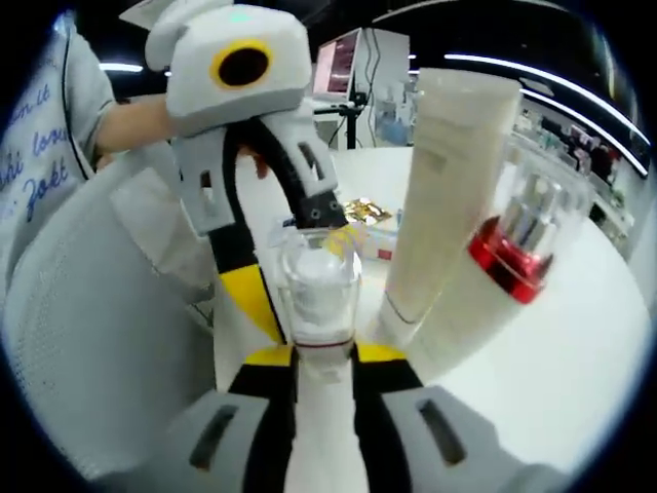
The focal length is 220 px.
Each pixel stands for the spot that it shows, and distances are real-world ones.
The point at <387, 342> and the point at <381, 138>: distance? Answer in a sentence.
From the point at <387, 342> to the point at <381, 138> it is 379.3 cm.
The point at <456, 148> from the point at <403, 151>, distance? Answer in a sentence.
In the real scene, the point at <456, 148> and the point at <403, 151> are separated by 57.2 cm, point to point.
Determine whether the point at <403, 151> is positioned at a distance of less than 27 cm from the camera. Yes or no?
no
Depth estimate for the point at <387, 105>, please. Answer in a sentence.
Measured from the camera, the point at <387, 105> is 324.2 cm away.
Estimate depth: the point at <381, 138>. Answer in a sentence.
The depth of the point at <381, 138> is 330.7 cm.
